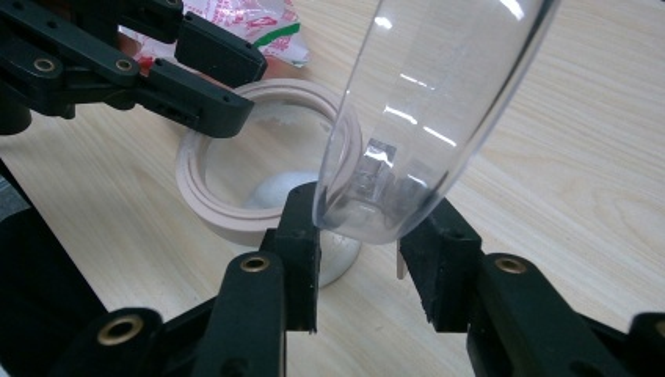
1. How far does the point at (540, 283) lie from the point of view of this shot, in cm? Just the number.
6.2
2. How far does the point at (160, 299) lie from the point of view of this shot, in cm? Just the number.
20.7
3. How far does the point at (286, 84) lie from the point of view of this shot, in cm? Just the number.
16.1
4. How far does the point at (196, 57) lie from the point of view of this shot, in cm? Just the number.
16.2
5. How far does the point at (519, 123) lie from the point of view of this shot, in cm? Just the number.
25.2
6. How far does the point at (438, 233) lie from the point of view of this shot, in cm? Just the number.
7.4
